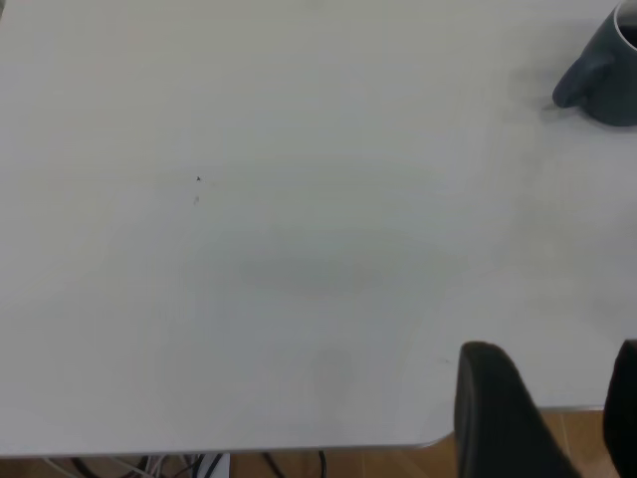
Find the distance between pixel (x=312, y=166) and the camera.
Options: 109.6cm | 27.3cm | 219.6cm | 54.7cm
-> 54.7cm
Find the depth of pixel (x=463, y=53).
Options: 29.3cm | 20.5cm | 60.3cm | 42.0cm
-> 60.3cm
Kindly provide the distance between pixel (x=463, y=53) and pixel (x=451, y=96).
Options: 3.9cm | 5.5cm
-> 5.5cm
